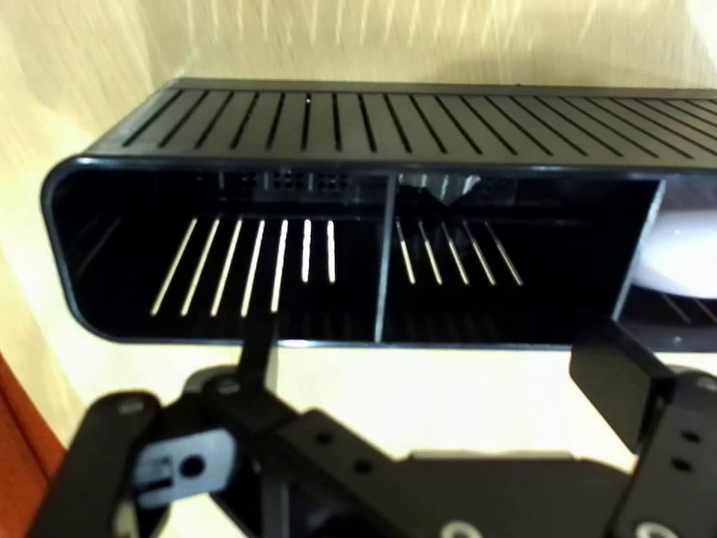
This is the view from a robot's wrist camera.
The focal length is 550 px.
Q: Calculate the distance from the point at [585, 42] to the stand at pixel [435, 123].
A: about 96 mm
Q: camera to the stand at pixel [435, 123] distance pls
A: about 179 mm
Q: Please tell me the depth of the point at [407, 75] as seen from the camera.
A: about 231 mm
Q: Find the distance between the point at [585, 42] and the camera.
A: about 230 mm
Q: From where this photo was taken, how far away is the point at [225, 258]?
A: about 208 mm
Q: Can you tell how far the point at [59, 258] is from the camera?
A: about 142 mm
